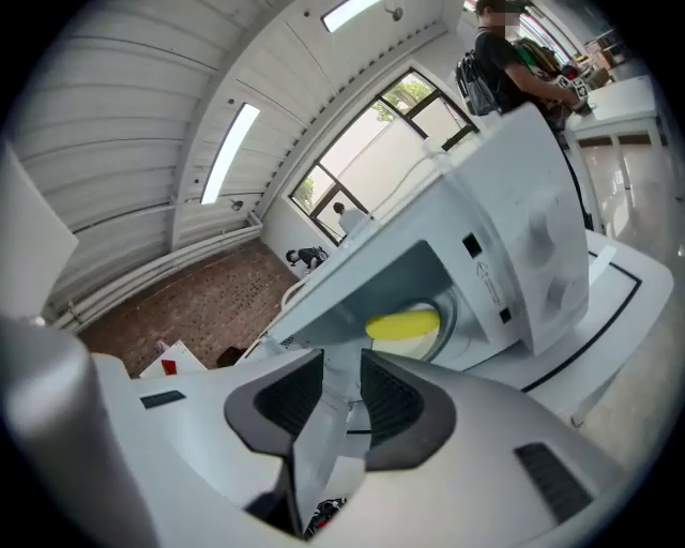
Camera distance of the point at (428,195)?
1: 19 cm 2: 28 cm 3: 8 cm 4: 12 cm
4
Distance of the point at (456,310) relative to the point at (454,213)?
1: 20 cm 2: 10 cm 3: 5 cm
1
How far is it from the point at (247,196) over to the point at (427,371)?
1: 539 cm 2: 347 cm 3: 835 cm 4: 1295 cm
2
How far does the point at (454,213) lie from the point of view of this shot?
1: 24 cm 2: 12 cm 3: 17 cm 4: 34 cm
2
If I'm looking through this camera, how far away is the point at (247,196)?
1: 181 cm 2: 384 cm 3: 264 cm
3
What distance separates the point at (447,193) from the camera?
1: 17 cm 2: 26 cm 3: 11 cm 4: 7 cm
3
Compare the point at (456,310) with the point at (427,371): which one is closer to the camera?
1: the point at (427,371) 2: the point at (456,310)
1
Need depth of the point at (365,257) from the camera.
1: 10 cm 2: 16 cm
2
